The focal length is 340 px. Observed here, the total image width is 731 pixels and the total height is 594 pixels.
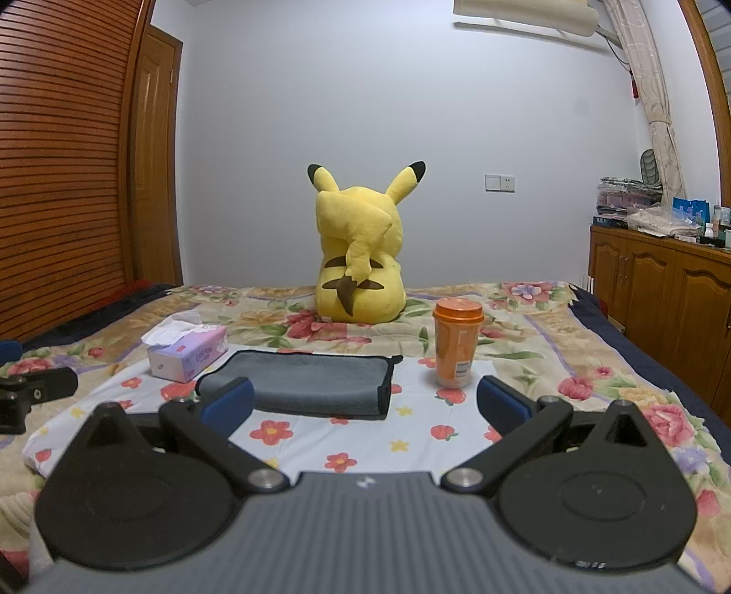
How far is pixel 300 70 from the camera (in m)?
1.62

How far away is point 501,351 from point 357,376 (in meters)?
0.33

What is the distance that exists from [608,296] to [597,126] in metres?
1.01

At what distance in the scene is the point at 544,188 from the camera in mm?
1645

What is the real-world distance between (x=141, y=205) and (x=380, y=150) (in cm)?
140.4

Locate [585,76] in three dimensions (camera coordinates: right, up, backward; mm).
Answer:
(1323, 1356, -1394)

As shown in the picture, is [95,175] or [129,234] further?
[129,234]

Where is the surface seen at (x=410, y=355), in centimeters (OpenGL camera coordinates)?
(8.6, -11.4, -68.3)

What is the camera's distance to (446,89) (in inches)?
62.04

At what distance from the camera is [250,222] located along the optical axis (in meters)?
1.90

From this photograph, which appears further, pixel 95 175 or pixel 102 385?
pixel 95 175

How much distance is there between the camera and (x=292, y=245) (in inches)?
75.06

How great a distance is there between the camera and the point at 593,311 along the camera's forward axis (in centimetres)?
87.8

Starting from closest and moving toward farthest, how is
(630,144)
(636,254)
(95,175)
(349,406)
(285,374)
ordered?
1. (349,406)
2. (285,374)
3. (95,175)
4. (636,254)
5. (630,144)

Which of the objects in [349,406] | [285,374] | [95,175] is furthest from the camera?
[95,175]

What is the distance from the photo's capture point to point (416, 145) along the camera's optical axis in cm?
168.4

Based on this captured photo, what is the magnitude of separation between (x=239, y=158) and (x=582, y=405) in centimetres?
202.3

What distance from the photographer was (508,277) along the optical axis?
181.4 cm

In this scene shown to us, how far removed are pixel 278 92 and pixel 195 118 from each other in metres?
0.60

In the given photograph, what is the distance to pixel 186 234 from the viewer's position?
6.456 ft

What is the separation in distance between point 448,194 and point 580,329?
116.4 cm

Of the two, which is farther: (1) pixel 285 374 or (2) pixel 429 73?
(2) pixel 429 73

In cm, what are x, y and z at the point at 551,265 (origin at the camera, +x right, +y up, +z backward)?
(106.6, 19.8, -175.8)
